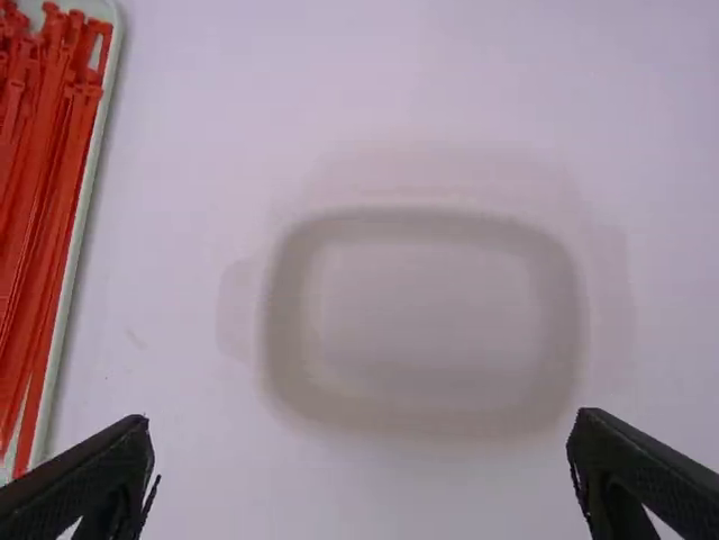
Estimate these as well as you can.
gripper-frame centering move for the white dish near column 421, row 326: 3.9 cm right / 8.5 cm down.
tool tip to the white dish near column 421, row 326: 20.0 cm.
